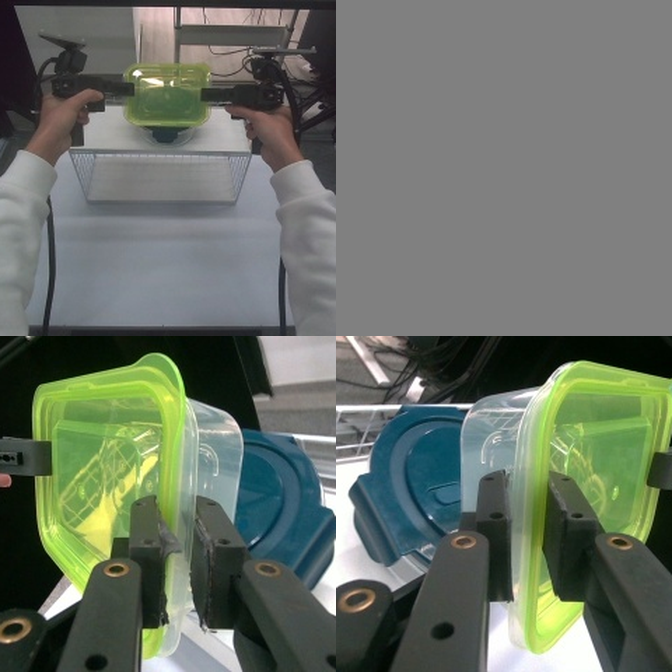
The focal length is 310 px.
Which of these is closer to the viewer: pixel (183,512) or pixel (2,515)? Tell me briefly.
Pixel (183,512) sits closer.
i need the depth for pixel (79,362)
Tell me briefly.
About 107.6 cm from the camera.
How far would I have to move to get from pixel (79,362) to pixel (238,374) in a straight line? Tell me briefly.
Close to 59.2 cm.
What is the depth value of pixel (132,581)? Tell me briefly.
Maybe 6.4 cm.
Compare pixel (263,632) with pixel (66,595): which one is closer to the camera? Tell me briefly.
Pixel (263,632) is closest.
